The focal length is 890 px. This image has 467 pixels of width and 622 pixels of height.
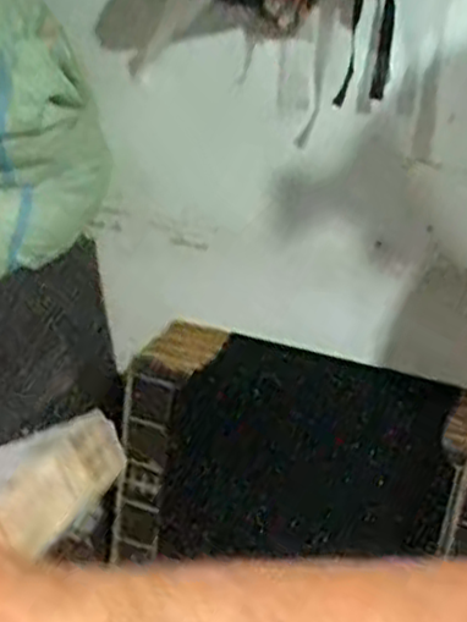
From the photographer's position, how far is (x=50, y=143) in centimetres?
151.8

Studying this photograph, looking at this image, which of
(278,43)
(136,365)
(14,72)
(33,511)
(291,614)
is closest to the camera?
(291,614)

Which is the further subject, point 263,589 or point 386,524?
point 386,524

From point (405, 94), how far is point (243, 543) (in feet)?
3.087

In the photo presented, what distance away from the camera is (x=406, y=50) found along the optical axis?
1.497m

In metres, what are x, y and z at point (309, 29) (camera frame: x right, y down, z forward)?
(0.130, -0.479, 1.590)

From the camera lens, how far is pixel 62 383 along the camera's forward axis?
1.799 meters

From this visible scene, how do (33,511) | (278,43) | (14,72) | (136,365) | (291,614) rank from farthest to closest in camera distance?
(136,365)
(278,43)
(14,72)
(33,511)
(291,614)

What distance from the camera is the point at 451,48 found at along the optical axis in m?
1.424

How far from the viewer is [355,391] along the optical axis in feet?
5.748

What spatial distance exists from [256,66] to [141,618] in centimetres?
145.6

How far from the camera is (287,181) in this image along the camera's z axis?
1.874 meters

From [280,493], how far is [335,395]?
232 mm

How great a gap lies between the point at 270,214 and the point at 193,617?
1657 millimetres

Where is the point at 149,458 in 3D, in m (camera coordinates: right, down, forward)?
(-0.178, 0.314, 1.863)

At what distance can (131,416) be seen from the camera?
6.002 ft

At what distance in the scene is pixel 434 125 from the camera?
152.1 centimetres

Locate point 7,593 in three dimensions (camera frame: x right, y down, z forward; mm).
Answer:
(-89, 111, 339)

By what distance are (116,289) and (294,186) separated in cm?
57.4

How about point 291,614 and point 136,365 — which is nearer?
point 291,614

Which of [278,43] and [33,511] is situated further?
[278,43]

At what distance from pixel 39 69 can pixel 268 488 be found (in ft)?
3.003

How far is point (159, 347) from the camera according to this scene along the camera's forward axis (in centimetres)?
177.7
